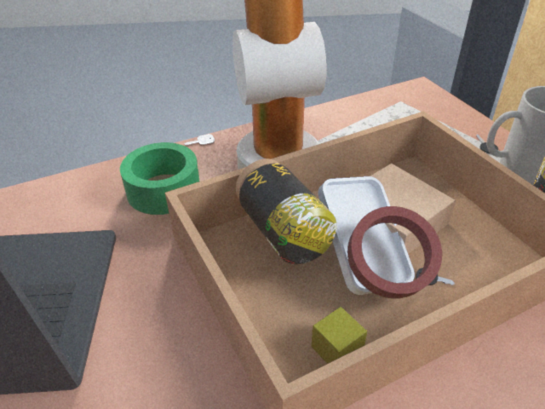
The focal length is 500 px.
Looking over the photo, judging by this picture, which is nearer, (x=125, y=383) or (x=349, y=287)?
(x=125, y=383)

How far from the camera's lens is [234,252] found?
0.634 m

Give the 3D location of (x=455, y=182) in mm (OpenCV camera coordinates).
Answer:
(261, -31, 721)

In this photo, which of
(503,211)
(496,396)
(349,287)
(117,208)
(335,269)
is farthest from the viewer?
(117,208)

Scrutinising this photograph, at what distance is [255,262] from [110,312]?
0.177m

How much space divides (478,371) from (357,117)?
0.495 metres

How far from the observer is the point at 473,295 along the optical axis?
488 mm

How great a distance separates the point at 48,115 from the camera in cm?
251.5

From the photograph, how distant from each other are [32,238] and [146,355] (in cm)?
24.0

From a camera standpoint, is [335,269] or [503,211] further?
[503,211]

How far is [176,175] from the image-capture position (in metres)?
0.682

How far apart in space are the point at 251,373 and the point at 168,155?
0.370 m

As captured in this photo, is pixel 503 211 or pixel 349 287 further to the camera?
pixel 503 211

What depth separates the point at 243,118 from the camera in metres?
2.473

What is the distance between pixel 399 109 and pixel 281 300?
0.477m

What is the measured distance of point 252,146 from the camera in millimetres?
756

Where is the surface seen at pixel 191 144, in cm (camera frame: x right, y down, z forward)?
(-13.2, -9.8, 82.1)

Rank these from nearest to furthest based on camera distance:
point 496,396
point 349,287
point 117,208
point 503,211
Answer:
1. point 496,396
2. point 349,287
3. point 503,211
4. point 117,208

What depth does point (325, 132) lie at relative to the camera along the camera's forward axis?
0.846 metres

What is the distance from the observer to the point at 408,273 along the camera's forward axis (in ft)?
1.942

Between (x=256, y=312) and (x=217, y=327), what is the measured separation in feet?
0.152

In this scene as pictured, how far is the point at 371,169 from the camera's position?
75.6 cm

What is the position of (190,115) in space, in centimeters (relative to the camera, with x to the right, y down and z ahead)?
(-40.7, -44.0, 249.7)
